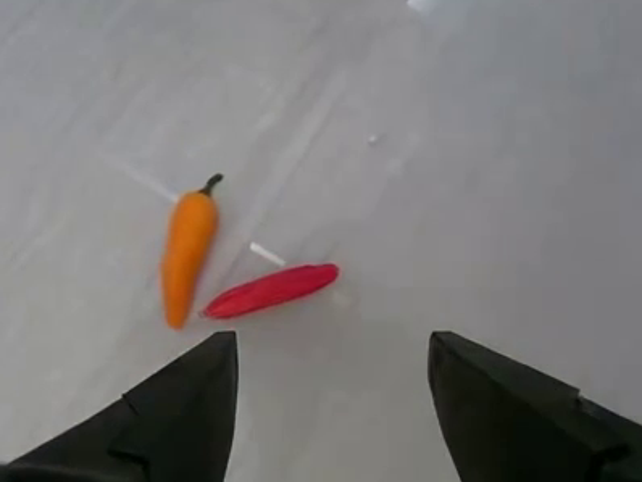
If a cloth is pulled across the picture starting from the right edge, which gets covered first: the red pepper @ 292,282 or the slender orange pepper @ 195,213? The red pepper.
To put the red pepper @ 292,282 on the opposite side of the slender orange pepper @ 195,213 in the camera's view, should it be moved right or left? Left.
